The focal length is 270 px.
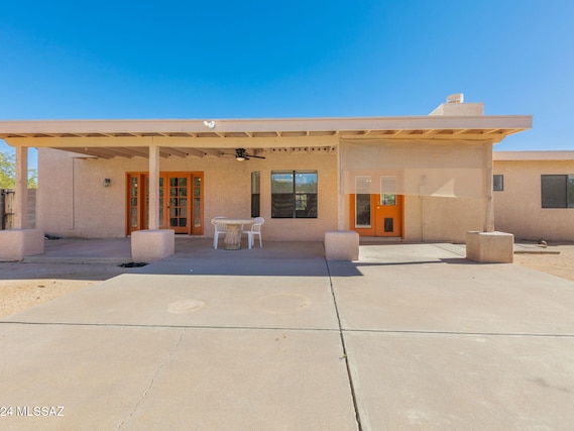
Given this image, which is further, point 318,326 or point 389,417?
point 318,326

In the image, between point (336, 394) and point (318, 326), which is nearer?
point (336, 394)

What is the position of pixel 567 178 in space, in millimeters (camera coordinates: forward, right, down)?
(8967, 9657, -1284)

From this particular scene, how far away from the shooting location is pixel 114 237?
10059mm

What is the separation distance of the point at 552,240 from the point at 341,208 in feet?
27.9

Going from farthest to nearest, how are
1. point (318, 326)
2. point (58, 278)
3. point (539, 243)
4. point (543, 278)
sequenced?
1. point (539, 243)
2. point (58, 278)
3. point (543, 278)
4. point (318, 326)

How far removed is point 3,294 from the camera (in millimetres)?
4349

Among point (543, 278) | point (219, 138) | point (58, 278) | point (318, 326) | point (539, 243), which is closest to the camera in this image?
point (318, 326)

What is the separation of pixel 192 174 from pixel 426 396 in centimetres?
958

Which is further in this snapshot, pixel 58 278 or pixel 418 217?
pixel 418 217

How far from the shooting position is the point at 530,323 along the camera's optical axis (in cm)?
277

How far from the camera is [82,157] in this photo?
9.95 metres

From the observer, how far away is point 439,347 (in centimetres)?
233

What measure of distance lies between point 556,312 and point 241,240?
7.70m

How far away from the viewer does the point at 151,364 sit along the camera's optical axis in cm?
218

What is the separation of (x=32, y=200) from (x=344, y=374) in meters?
13.5

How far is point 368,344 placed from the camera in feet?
7.93

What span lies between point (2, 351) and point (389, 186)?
363 inches

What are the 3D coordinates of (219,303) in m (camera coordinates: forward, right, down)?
(3.51, -0.85, 1.12)

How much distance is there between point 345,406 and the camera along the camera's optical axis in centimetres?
168

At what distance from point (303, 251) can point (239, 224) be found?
6.44 feet

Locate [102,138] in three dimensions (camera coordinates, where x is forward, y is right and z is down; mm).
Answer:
(6832, -4459, -1860)

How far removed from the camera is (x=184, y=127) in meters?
6.09
